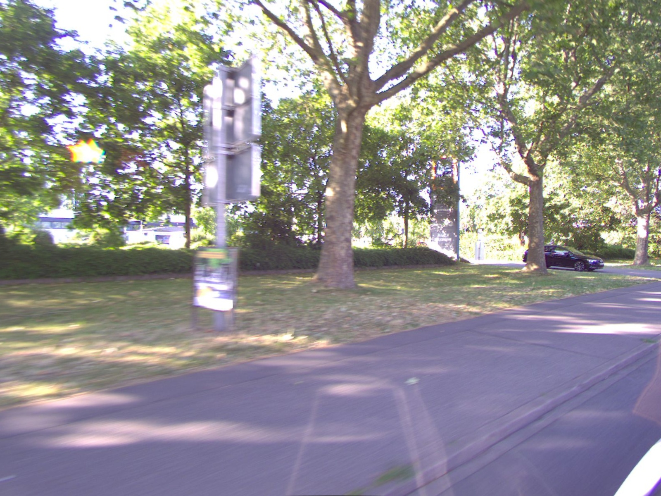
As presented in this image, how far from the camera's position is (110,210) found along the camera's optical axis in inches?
625

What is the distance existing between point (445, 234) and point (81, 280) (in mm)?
22511

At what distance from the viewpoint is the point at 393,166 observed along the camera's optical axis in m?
22.9

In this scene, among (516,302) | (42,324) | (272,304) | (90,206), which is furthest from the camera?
(90,206)

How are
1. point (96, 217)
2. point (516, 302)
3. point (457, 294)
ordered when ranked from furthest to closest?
point (96, 217)
point (457, 294)
point (516, 302)

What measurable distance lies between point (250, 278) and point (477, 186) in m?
58.2

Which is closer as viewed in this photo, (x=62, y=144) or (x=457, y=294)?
(x=457, y=294)

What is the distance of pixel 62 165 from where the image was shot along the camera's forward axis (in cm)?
1505

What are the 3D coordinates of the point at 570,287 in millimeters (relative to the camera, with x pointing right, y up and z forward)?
(8044, -1250, 13603)

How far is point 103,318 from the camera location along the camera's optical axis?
7.37 m

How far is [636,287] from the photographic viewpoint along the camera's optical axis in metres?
13.9

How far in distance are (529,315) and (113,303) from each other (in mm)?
8845

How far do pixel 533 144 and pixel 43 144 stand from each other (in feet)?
70.0

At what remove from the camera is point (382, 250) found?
75.4 ft

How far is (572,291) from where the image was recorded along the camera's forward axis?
40.1ft

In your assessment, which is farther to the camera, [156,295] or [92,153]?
[92,153]

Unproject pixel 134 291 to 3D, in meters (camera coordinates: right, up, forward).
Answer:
(-5.02, -1.06, 10.57)

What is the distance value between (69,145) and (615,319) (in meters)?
19.6

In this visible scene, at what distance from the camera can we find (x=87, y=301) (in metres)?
9.24

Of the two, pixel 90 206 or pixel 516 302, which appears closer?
pixel 516 302

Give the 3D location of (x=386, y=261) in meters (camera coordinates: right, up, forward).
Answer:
(3.19, -0.74, 23.03)

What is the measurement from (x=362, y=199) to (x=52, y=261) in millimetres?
15480

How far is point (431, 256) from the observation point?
1001 inches
